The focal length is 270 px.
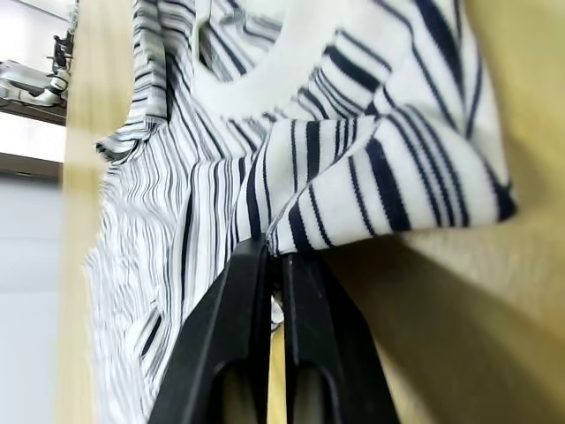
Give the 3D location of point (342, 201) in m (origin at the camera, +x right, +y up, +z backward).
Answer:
(0.015, 0.007, -0.069)

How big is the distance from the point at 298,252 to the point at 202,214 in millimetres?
84

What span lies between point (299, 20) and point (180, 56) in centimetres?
12.8

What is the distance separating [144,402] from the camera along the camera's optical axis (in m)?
0.197

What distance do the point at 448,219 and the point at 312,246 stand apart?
3.3cm

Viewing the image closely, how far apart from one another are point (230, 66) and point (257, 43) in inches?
0.76

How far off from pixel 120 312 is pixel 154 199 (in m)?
0.117

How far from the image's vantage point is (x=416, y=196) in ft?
0.210

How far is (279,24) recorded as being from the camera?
0.366 feet

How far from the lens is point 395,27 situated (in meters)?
0.075

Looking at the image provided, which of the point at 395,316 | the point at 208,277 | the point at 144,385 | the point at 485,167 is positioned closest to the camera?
the point at 485,167

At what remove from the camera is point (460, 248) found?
0.068 meters

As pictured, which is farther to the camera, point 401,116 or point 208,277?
point 208,277

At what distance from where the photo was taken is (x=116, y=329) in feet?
0.812

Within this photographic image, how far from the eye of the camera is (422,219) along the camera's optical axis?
0.210 feet

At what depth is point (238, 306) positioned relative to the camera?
6.0 cm

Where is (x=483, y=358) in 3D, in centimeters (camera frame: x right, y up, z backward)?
(4.9, -3.2, -6.6)

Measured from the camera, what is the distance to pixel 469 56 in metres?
0.063

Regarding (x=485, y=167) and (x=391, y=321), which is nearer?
(x=485, y=167)

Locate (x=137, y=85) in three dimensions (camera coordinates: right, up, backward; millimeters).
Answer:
(-124, 118, -223)

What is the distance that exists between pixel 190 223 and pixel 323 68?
0.103 meters

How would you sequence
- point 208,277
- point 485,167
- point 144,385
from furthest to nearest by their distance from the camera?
point 144,385, point 208,277, point 485,167

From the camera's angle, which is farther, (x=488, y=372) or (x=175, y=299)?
(x=175, y=299)
